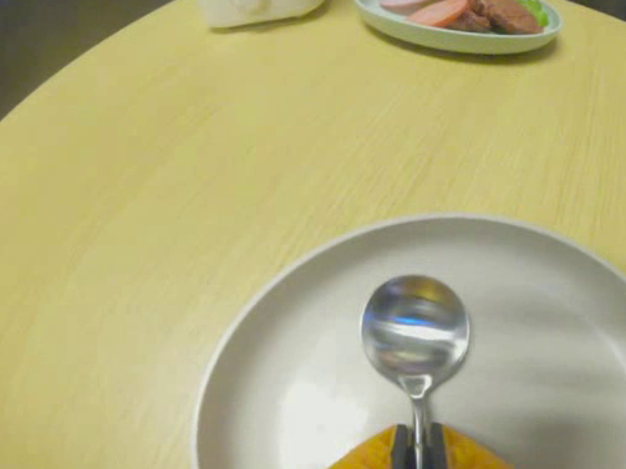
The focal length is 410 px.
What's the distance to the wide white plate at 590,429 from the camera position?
127 mm
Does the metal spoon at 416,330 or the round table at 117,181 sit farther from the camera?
The round table
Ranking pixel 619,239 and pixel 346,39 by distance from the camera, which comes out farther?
Pixel 346,39
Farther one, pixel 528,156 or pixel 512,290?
Pixel 528,156
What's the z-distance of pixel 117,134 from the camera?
315 mm
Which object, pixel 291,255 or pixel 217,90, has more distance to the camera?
Pixel 217,90
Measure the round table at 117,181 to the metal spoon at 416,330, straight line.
243 mm
